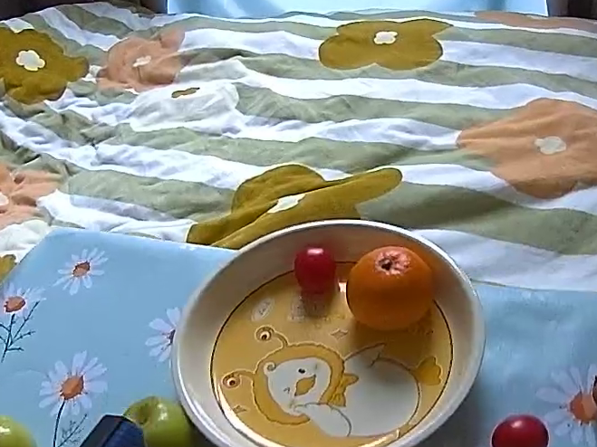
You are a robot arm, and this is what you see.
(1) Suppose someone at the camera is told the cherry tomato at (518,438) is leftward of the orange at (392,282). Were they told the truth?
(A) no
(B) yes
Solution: A
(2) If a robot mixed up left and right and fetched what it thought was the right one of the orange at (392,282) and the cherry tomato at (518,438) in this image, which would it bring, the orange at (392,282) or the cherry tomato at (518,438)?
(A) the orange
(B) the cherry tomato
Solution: A
